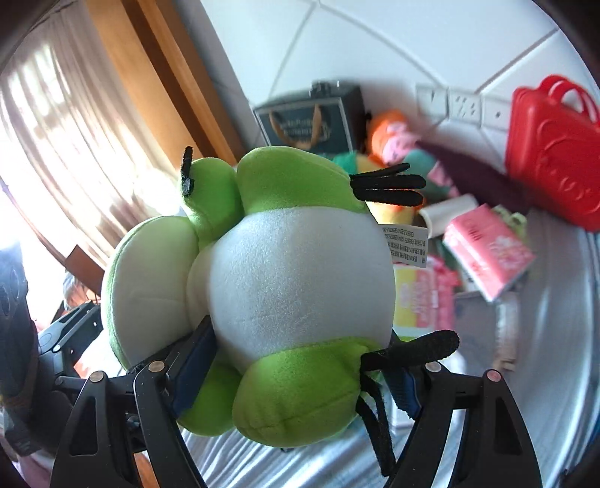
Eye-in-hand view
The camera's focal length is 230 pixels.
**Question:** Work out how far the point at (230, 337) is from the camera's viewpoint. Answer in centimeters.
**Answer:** About 9.7 centimeters

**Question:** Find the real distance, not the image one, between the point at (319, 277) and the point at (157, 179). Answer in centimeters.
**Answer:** About 134.6 centimeters

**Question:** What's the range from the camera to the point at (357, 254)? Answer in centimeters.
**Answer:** About 9.8 centimeters

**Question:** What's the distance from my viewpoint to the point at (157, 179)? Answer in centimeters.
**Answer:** About 108.9 centimeters

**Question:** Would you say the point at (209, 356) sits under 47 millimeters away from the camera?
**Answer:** No

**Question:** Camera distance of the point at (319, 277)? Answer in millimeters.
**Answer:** About 92 millimeters

